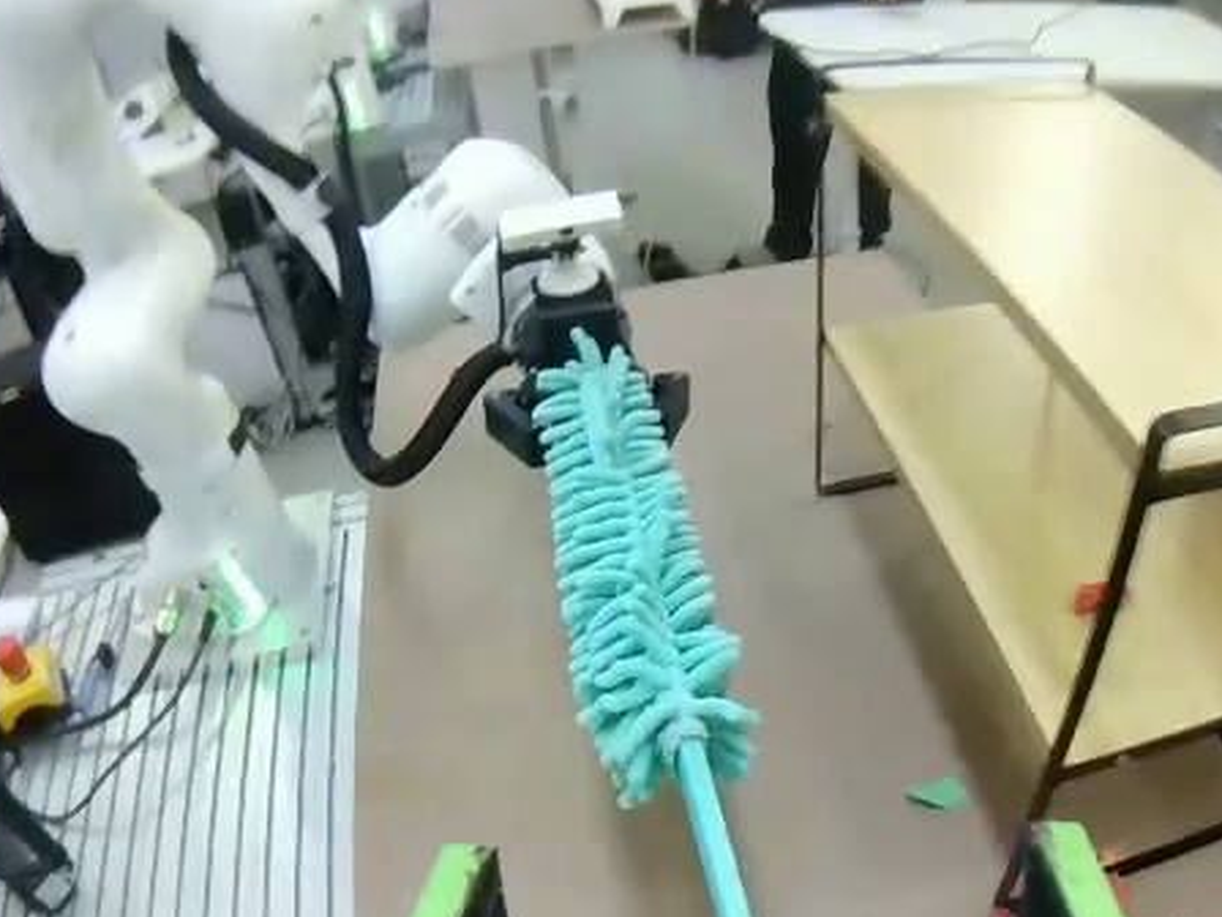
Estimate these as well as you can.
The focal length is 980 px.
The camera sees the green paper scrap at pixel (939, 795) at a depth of 61.4 cm.
